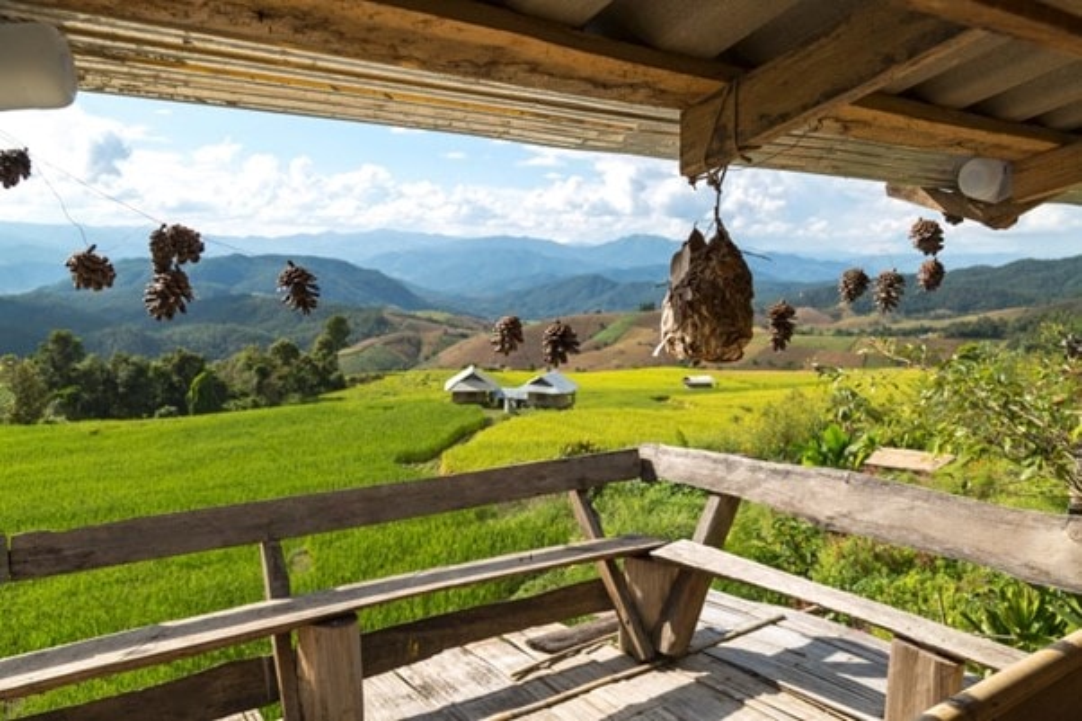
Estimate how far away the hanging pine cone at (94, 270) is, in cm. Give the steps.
Edge pixels: (90, 245), (108, 289)
Real size ≈ 12.1 cm
Size in pixels = √((108 − 90)² + (289 − 245)²) = 48 px
Focal length ≈ 770 px
Depth = focal length × real size ÷ size in pixels = 770 × 12.1 ÷ 48 = 194.1 cm
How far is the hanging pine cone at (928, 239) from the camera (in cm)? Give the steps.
Edge pixels: (926, 217), (926, 255)
Real size ≈ 17.2 cm
Size in pixels = 255 − 217 = 38 px
Depth = focal length × real size ÷ size in pixels = 770 × 17.2 ÷ 38 = 348.5 cm
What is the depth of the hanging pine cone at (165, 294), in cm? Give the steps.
Edge pixels: (171, 268), (170, 320)
Real size ≈ 13.5 cm
Size in pixels = √((171 − 170)² + (320 − 268)²) = 52 px
Depth = focal length × real size ÷ size in pixels = 770 × 13.5 ÷ 52 = 199.9 cm
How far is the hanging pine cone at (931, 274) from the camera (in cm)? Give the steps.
Edge pixels: (931, 257), (931, 291)
Real size ≈ 15.4 cm
Size in pixels = 291 − 257 = 34 px
Depth = focal length × real size ÷ size in pixels = 770 × 15.4 ÷ 34 = 348.8 cm
